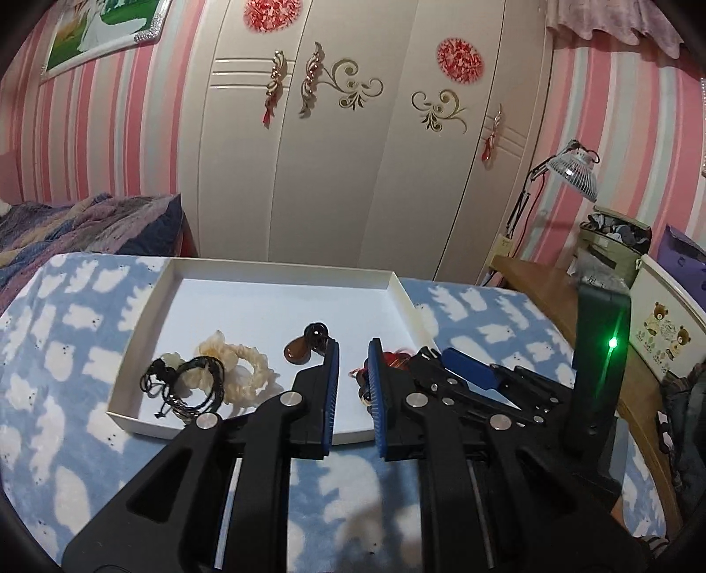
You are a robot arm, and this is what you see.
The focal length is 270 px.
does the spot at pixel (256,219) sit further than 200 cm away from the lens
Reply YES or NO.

NO

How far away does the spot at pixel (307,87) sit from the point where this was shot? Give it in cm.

78.5 cm.

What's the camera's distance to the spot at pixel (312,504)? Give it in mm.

It's about 157 mm away.

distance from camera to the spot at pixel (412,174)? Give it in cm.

The depth is 105.1 cm.

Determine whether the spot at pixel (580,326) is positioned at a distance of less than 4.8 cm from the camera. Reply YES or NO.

NO

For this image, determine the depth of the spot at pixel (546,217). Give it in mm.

That's 1071 mm.

